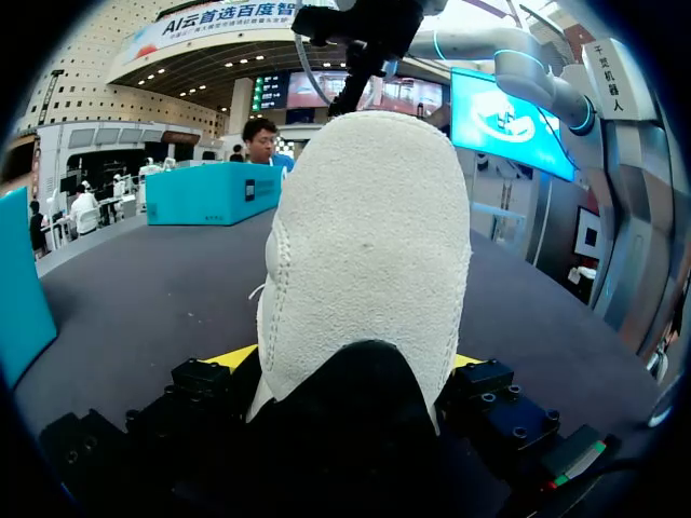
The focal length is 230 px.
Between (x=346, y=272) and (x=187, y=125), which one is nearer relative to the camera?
(x=346, y=272)

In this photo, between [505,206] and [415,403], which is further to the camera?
[505,206]

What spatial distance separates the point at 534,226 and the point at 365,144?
2.013 metres

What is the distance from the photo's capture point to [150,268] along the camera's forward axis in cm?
22.3

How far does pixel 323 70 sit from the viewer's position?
424.8cm

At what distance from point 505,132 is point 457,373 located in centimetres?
171.3

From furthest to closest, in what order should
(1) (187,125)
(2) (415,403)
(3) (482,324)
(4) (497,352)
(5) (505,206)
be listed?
1. (1) (187,125)
2. (5) (505,206)
3. (3) (482,324)
4. (4) (497,352)
5. (2) (415,403)

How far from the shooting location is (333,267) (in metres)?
0.061

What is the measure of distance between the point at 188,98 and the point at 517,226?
8.616 meters

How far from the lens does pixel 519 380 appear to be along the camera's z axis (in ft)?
0.354

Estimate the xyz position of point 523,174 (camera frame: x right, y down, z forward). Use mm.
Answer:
(2645, -1330, 2402)

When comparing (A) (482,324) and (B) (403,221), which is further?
(A) (482,324)

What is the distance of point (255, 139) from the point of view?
1131 millimetres

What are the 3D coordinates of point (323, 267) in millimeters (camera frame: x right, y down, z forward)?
(-6, 1, 61)

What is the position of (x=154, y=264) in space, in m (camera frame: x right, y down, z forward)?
(-0.259, 0.001, 0.234)

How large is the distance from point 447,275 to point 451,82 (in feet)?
5.776

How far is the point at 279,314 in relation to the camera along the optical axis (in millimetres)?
63

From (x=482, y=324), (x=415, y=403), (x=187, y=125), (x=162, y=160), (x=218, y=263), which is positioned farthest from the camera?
(x=187, y=125)

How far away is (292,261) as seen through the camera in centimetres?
6.2

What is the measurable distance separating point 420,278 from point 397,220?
0.017m

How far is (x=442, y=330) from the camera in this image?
62mm

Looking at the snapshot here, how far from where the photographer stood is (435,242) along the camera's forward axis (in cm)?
6.2
